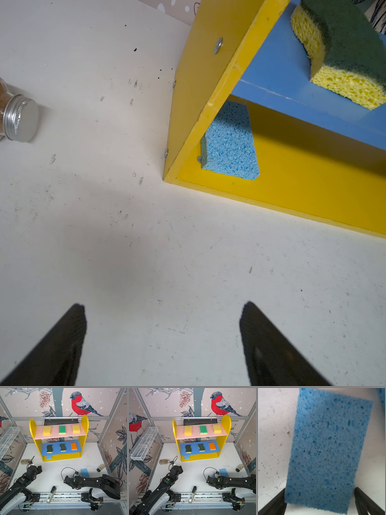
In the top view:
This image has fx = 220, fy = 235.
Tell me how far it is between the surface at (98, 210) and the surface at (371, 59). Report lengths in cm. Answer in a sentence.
The 3D distance between the surface at (98, 210) and the surface at (371, 59) comes to 25.8 cm.
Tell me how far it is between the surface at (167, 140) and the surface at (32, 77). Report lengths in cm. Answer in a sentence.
The 3D distance between the surface at (167, 140) and the surface at (32, 77) comes to 18.7 cm.
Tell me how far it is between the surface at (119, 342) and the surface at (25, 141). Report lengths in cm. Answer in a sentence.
The 3D distance between the surface at (119, 342) and the surface at (25, 141) comes to 20.3 cm.
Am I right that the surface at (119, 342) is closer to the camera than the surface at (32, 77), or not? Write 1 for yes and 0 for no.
1
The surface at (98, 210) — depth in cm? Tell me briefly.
The scene depth at the surface at (98, 210) is 21.7 cm.
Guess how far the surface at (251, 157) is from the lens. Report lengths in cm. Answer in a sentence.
The estimated depth of the surface at (251, 157) from the camera is 30.2 cm.
